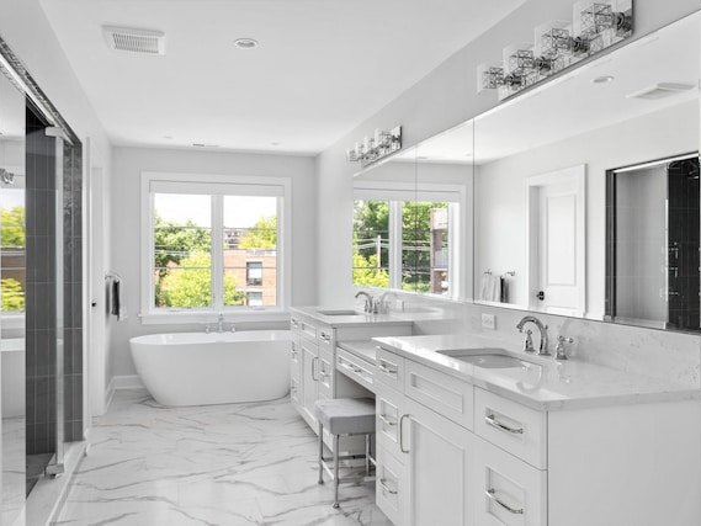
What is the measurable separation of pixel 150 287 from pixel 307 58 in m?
3.56

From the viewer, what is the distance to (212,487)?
3.44 m

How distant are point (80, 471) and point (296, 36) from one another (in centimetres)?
292

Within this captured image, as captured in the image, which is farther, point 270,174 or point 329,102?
point 270,174

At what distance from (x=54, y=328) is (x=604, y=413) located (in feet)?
9.44

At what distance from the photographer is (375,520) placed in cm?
300

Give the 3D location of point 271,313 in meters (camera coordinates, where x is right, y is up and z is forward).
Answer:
(-0.86, -0.55, 6.43)

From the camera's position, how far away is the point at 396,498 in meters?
2.68

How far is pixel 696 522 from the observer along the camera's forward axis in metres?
1.84

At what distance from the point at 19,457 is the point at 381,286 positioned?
2.76 meters

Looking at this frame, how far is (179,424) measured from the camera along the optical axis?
476 centimetres

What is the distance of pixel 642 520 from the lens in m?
1.76

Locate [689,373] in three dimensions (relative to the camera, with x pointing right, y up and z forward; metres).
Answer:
(1.07, -0.35, 1.89)

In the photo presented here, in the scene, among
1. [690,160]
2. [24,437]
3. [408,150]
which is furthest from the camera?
[408,150]

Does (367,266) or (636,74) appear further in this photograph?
(367,266)

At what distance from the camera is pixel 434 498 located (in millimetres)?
2327

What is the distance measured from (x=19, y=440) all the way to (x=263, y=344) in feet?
10.1

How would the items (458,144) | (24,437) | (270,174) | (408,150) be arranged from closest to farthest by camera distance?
(24,437)
(458,144)
(408,150)
(270,174)

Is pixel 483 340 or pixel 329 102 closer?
pixel 483 340

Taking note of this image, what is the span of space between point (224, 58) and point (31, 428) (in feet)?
7.30

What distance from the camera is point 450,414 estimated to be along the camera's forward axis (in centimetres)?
218

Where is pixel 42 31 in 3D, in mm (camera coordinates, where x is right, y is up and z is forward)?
(-1447, 1088, 2734)

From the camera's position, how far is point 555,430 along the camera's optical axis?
1665 millimetres
